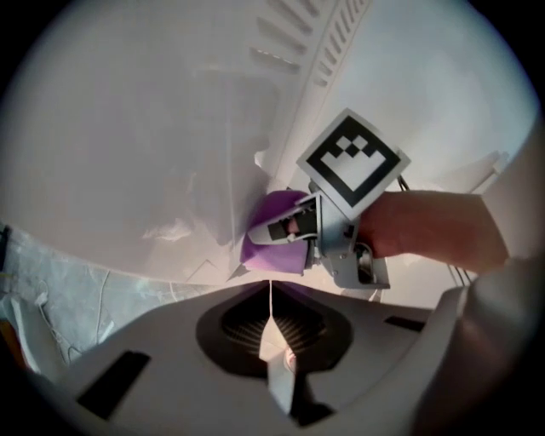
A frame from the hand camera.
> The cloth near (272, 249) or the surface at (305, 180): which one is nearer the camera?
the cloth near (272, 249)
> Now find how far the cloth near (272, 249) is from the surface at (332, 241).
roughly 3.4 inches
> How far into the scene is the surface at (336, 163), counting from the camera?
roughly 4.2 inches
